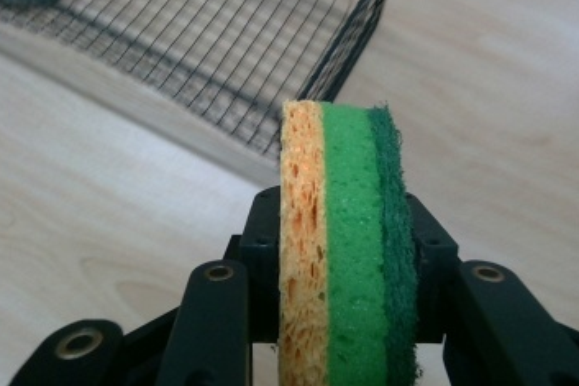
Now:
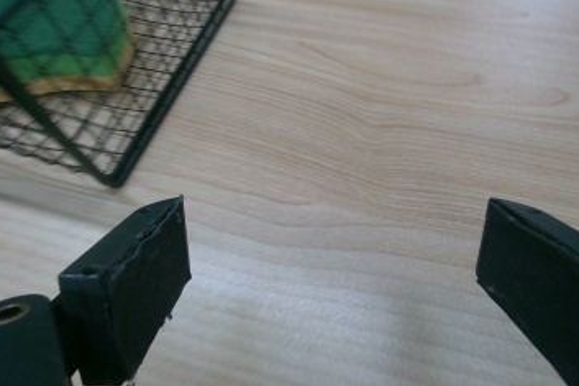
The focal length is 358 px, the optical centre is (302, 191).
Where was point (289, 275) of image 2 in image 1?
hidden
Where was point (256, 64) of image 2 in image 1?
[388, 91]
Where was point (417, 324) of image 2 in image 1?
hidden
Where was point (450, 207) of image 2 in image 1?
[500, 231]
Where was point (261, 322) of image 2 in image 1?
hidden
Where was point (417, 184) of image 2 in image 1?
[483, 211]
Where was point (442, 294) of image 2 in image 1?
hidden
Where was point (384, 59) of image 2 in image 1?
[482, 108]
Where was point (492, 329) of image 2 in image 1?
hidden
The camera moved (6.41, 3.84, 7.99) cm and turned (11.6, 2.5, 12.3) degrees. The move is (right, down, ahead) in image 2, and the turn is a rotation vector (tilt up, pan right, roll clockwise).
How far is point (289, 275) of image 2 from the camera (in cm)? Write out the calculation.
Same point in image 1: hidden, so can't triangulate
Depth by eye ~ 13.6 cm
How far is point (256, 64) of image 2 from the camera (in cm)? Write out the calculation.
Same point in image 1: (388, 91)
Lens distortion: small
Without the rotation = (388, 91) rotated by (-11.6, -2.5, -12.3) degrees = (354, 152)
Disparity in x = 354 - 256 = 98 px
Pixels from centre = 354 - 302 = 52 px
Depth = (focal length * move right - pixels from centre * move ahead) / disparity = (358 * 6.41 - 52 * 7.99) / 98 = (2294.78 - 415.48) / 98 = 1879.3 / 98 = 19.2 cm
